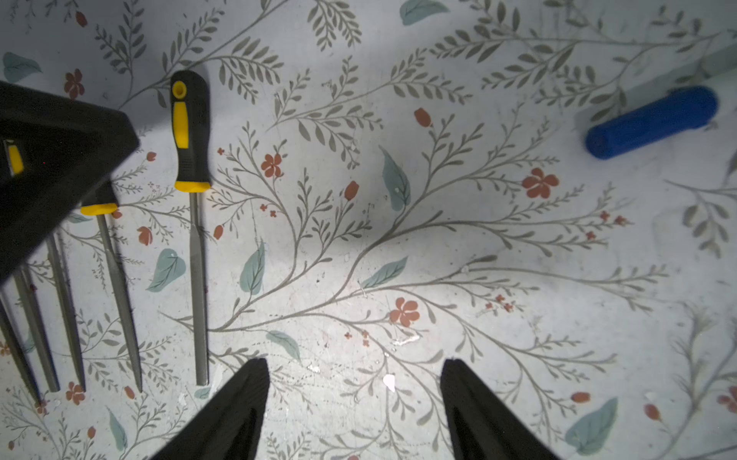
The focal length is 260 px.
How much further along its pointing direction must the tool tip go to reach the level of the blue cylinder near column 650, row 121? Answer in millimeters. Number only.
52
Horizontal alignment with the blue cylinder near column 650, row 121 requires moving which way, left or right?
right
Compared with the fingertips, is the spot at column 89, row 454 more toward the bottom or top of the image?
bottom
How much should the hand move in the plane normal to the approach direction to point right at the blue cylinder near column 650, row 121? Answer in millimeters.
right by 121, up by 76
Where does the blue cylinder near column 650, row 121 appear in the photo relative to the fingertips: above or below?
above
